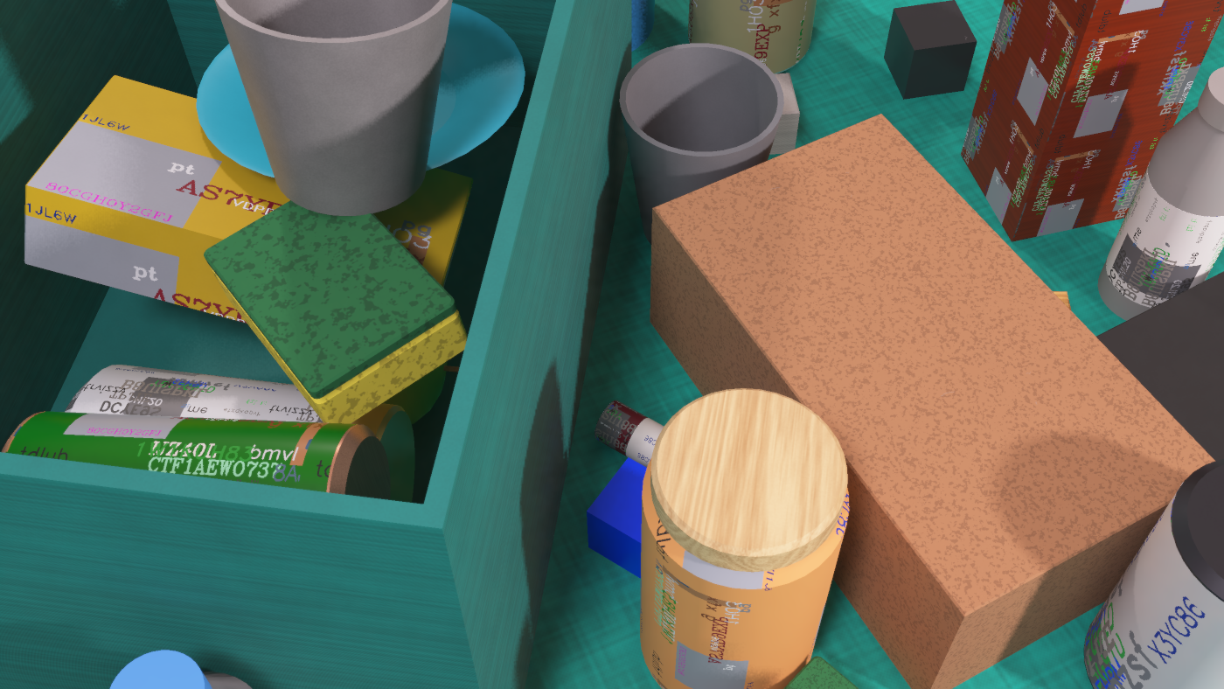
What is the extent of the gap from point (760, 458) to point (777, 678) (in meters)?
0.113

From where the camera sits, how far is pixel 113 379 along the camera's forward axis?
1.800ft

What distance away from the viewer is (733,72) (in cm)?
66.9

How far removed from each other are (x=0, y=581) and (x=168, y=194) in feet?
0.599

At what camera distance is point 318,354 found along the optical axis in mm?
485

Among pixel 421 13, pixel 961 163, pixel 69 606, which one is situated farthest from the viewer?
pixel 961 163

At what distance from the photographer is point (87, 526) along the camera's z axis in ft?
1.271

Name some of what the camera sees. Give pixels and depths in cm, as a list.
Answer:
- jar [739,540]: 43.9 cm
- sponge [337,306]: 49.9 cm

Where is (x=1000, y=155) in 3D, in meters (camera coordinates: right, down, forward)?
(0.204, -0.099, 0.695)

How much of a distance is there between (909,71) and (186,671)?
1.714 feet

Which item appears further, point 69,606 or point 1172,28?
point 1172,28

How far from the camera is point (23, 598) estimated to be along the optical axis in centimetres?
43.9

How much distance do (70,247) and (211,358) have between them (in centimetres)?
12.8

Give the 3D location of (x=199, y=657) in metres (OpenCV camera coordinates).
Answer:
(-0.143, 0.108, 0.458)

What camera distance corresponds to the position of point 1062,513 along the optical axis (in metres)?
0.508

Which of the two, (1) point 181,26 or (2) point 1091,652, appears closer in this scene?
(2) point 1091,652

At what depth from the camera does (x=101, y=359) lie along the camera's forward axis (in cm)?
66.1

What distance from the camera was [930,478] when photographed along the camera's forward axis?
0.518 meters
